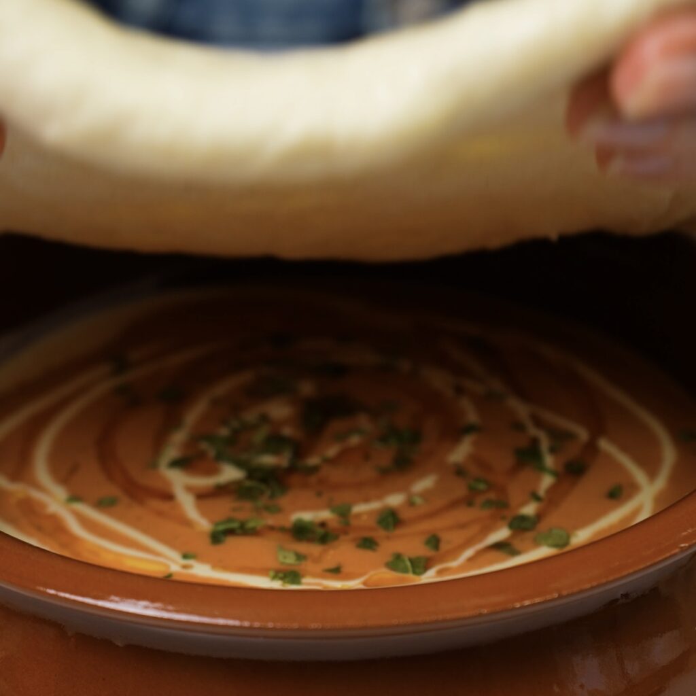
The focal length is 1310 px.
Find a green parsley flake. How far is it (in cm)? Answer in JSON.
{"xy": [311, 531], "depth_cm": 28.1}
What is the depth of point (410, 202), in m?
0.242
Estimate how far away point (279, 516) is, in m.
0.288
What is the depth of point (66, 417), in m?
0.328
